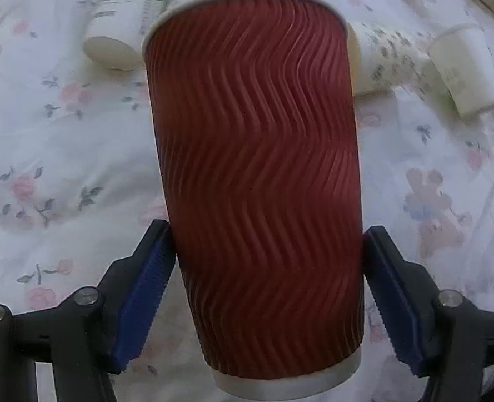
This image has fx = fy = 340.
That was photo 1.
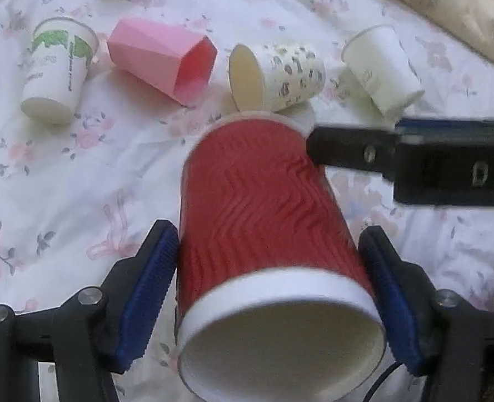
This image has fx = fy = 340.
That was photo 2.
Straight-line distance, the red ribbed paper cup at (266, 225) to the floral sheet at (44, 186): 0.237 metres.
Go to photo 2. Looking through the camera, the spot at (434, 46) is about 0.381 metres away.
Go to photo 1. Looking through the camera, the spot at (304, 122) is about 0.094 metres away.
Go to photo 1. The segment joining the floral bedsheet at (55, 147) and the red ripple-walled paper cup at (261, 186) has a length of 0.206 metres.
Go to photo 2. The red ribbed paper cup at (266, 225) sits 0.095 metres from the camera.
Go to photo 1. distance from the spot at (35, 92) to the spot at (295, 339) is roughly 0.270 metres
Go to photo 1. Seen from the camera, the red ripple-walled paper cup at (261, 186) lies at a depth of 0.093 metres.
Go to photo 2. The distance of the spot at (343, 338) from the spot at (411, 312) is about 0.020 metres.
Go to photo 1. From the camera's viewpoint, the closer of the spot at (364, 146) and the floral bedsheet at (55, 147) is the floral bedsheet at (55, 147).
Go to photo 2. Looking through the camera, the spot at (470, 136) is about 0.087 metres away.
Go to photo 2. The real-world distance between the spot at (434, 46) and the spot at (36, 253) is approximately 0.514 metres.
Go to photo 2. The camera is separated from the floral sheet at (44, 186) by 0.252 metres.
